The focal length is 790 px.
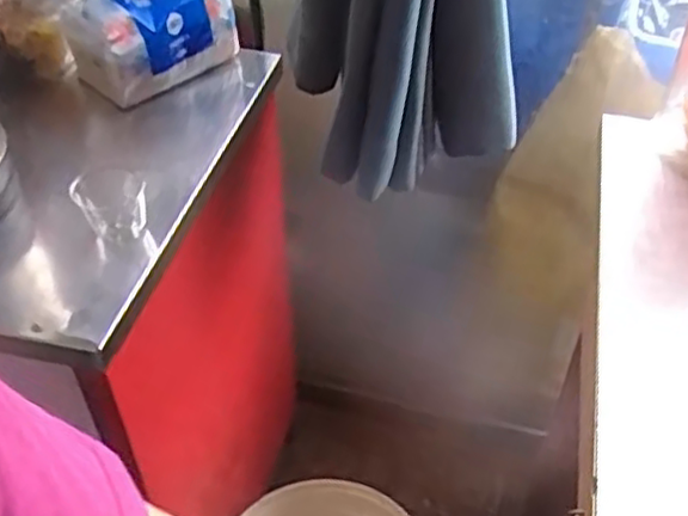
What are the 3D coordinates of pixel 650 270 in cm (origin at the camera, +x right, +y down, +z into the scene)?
(21.2, 0.9, 53.5)

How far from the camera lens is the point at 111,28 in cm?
74.2

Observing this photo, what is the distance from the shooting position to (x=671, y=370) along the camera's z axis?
480mm

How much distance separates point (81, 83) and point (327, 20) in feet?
0.836

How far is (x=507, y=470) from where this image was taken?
1.233 m

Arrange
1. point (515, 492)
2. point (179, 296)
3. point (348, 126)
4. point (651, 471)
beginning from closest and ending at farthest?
point (651, 471), point (179, 296), point (348, 126), point (515, 492)

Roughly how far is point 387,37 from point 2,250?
0.385 meters

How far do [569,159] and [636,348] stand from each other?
583 millimetres

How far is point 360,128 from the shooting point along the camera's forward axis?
0.788 m

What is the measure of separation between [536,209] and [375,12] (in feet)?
1.634

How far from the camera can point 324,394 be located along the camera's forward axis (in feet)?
4.387

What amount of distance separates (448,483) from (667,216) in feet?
2.555

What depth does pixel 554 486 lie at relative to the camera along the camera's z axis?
119.2cm

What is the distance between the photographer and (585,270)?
48.61 inches

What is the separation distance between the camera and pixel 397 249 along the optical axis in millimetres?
1341

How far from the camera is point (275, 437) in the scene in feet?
3.991

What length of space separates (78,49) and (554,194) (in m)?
0.615

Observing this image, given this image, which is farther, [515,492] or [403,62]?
[515,492]

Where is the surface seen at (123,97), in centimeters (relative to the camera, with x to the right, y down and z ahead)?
(-21.5, -15.7, 78.6)

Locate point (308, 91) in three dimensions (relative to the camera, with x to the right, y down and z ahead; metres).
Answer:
(-0.037, -0.177, 0.842)

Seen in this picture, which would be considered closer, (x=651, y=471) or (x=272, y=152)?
(x=651, y=471)

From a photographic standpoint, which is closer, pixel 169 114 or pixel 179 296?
pixel 179 296

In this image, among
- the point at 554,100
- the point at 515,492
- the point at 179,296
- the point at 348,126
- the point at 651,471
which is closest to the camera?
the point at 651,471
